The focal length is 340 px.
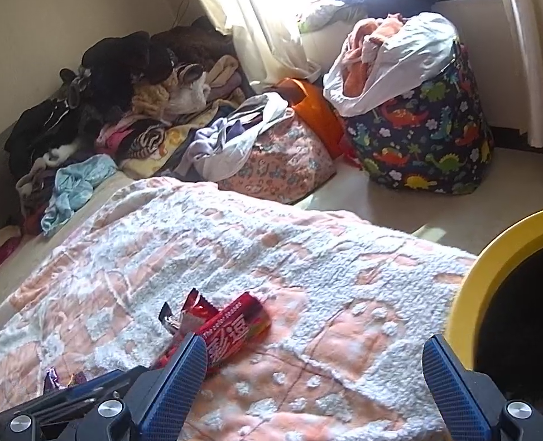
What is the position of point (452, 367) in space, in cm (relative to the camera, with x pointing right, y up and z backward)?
(5.5, -4.5, -8.7)

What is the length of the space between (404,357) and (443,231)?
88.5cm

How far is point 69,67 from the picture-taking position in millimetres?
1909

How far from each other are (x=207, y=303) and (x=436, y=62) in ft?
3.06

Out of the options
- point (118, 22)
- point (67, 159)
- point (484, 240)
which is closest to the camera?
point (484, 240)

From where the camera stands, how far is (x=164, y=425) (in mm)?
80

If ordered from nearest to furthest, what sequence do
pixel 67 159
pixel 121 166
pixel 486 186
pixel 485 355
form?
pixel 485 355, pixel 486 186, pixel 67 159, pixel 121 166

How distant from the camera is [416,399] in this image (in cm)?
18.0

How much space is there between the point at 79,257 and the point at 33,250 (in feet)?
2.42

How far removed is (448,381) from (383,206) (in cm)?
117.4

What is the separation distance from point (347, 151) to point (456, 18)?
0.82 meters

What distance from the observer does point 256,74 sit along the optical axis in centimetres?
171.6

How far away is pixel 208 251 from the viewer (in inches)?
15.33

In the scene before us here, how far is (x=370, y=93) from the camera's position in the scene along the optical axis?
3.127 ft

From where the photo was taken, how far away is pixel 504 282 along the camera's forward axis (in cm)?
19.3

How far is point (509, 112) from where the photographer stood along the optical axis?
1.01m

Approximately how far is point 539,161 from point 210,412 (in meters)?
1.34

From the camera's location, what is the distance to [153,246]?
476 mm

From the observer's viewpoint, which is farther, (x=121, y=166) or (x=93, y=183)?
(x=121, y=166)

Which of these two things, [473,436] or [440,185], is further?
[440,185]

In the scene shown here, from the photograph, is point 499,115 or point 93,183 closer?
point 499,115

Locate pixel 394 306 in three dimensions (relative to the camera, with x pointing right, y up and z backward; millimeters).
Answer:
(91, -64, -237)

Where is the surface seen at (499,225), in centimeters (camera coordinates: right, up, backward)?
(68.8, -0.2, -87.8)
